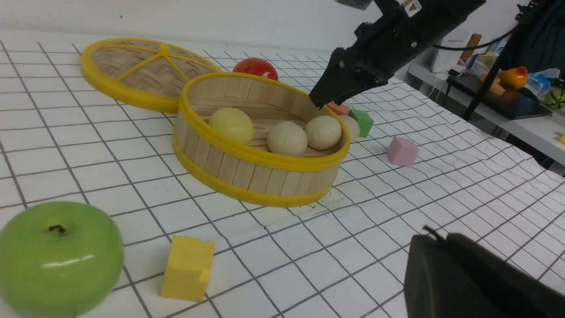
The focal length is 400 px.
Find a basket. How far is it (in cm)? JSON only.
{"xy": [247, 155], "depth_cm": 41.5}
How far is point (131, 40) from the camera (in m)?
0.659
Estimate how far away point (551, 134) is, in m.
1.243
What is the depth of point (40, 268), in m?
0.236
